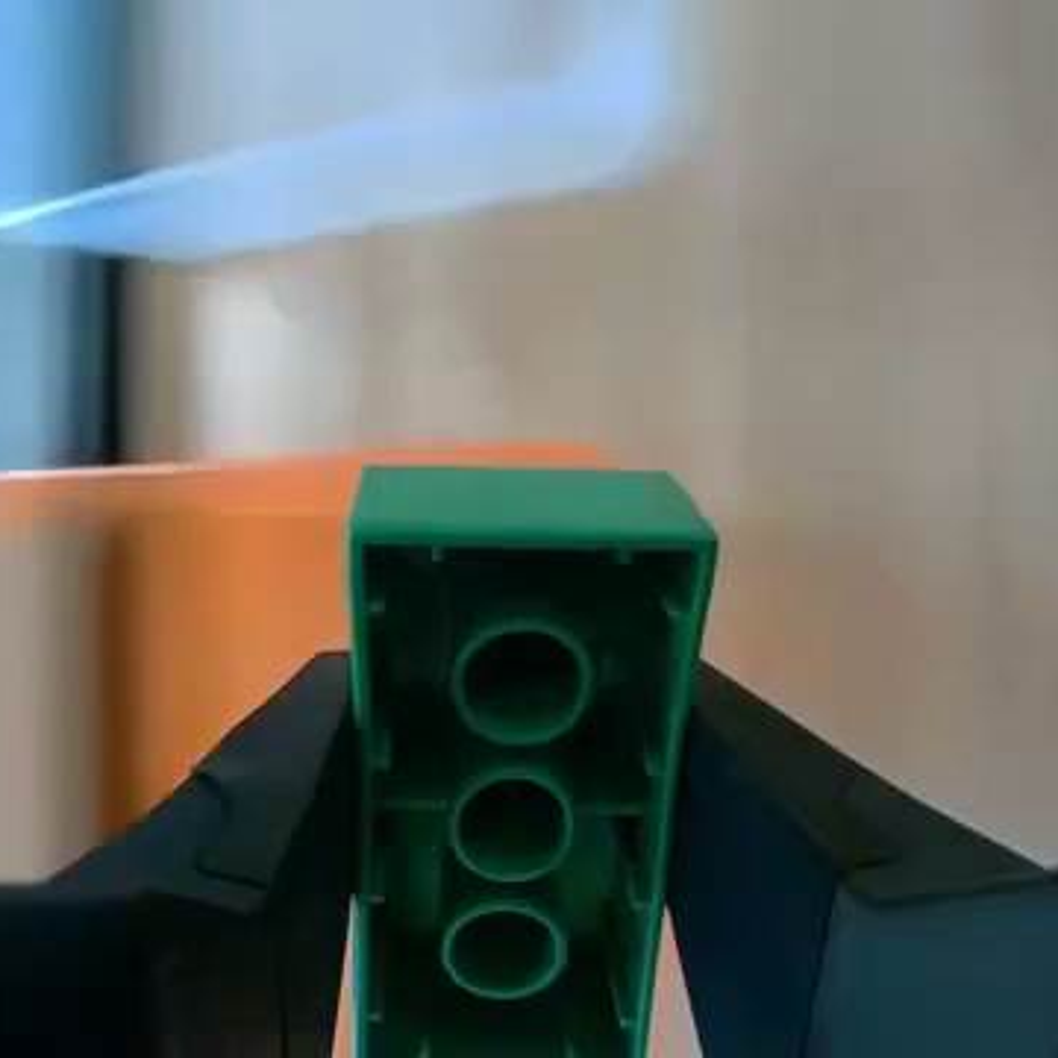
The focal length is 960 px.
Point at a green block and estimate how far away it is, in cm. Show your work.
Pixel: (527, 771)
Opposite edges: (362, 762), (677, 762)
Apparent size = 677 - 362 = 315 px
Actual size ~ 2.9 cm
Depth = focal length * actual size / apparent size = 960 * 2.9 / 315 = 8.8 cm
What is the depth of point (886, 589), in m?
0.196
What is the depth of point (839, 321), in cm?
20.1
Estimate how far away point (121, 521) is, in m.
0.278
